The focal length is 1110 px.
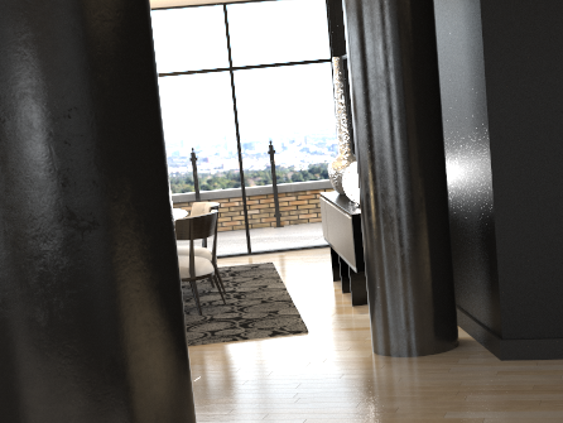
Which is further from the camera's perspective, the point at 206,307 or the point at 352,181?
the point at 206,307

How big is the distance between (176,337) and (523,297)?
3.48m

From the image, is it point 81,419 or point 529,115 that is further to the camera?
point 529,115

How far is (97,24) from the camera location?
10.3 feet

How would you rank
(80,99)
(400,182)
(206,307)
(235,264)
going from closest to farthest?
(80,99)
(400,182)
(206,307)
(235,264)

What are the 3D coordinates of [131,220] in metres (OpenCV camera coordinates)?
(-0.43, 0.03, 3.22)

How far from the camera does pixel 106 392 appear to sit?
3.16 m

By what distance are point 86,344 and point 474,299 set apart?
435 cm

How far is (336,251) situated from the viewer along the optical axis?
943cm

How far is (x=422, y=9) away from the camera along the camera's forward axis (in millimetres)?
6631

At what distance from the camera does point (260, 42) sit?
12.2 m

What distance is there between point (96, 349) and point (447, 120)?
4652 millimetres

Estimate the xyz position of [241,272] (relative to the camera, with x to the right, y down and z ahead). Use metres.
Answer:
(-0.39, 0.60, 11.00)

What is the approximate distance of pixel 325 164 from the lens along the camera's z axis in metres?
12.3

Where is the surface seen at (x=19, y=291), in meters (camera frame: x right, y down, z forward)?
(-0.71, 0.22, 3.04)

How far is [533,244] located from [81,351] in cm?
379

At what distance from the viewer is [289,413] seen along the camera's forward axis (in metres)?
5.78

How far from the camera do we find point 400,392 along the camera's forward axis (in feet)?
19.6

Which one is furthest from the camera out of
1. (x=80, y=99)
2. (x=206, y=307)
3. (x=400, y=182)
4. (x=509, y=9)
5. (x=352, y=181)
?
(x=206, y=307)

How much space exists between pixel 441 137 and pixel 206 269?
111 inches

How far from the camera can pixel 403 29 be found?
6.59 m

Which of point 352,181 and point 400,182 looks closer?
point 400,182

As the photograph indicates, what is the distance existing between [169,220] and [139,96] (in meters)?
0.39
